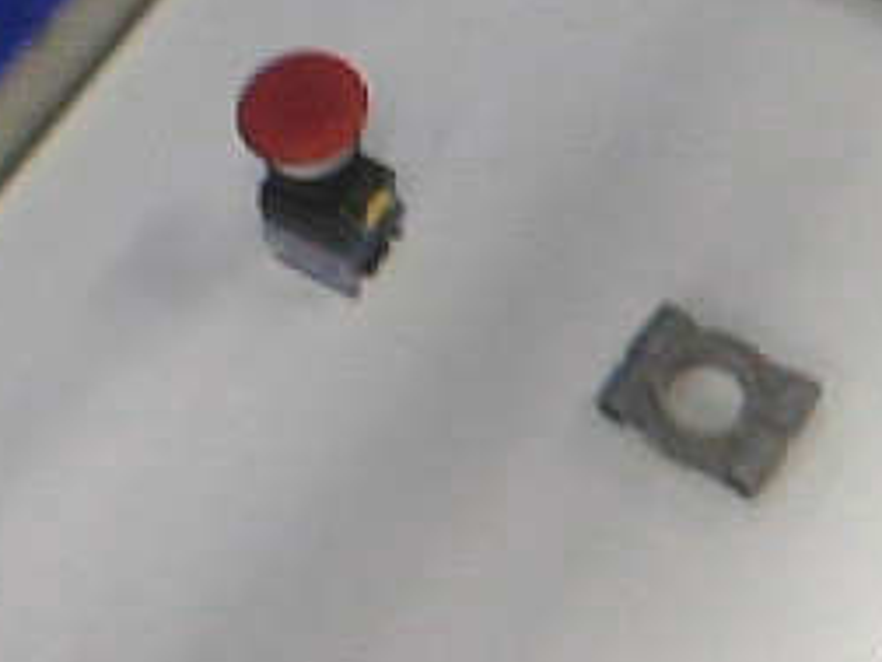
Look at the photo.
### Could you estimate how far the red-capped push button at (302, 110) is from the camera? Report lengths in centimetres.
48.7 cm.

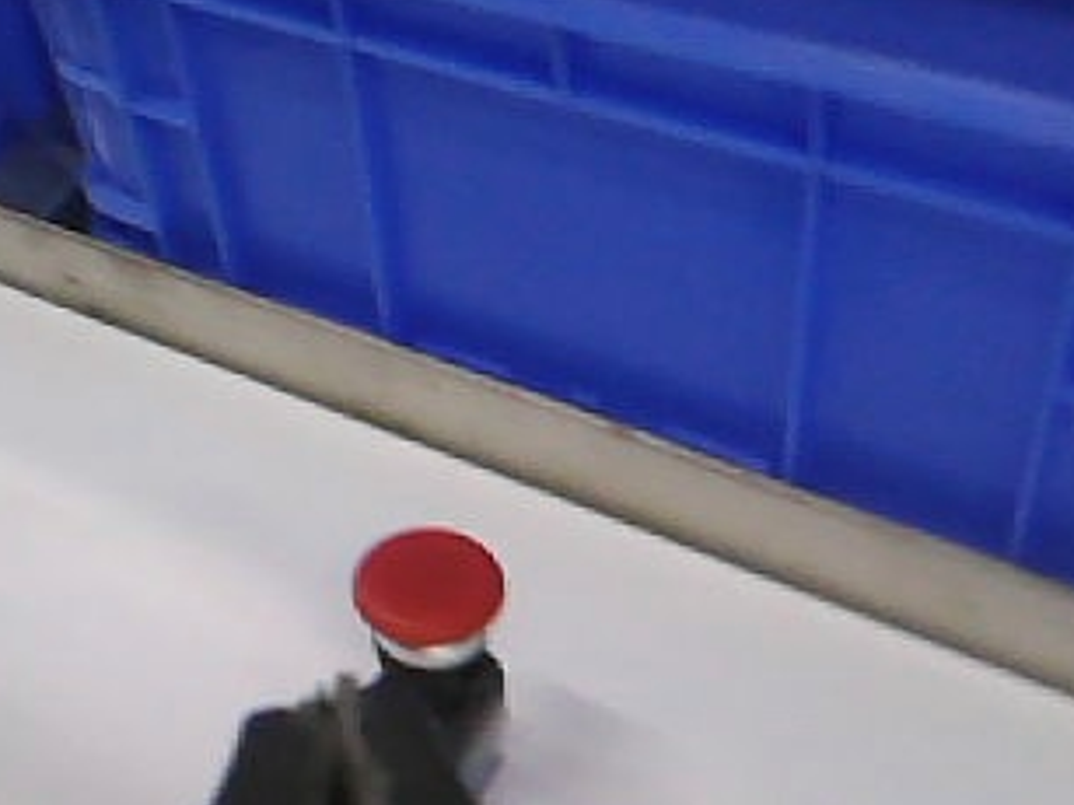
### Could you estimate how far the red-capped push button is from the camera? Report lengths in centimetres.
42.3 cm.

